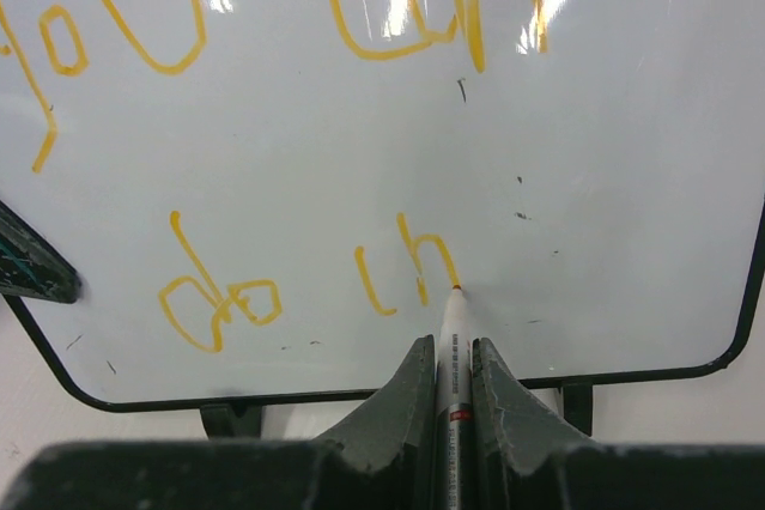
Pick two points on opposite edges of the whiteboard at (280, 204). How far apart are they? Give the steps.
Real size ≈ 29.0 cm
Endpoints: (7, 204), (763, 204)
Size in pixels = 763 - 7 = 756 px
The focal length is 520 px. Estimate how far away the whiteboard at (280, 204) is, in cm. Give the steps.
Depth = focal length * real size / size in pixels = 520 * 29.0 / 756 = 19.9 cm
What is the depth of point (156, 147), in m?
0.19
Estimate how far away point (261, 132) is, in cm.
18.3
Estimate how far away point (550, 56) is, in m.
0.17
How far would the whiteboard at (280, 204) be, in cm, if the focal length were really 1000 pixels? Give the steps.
Depth = focal length * real size / size in pixels = 1000 * 29.0 / 756 = 38.4 cm
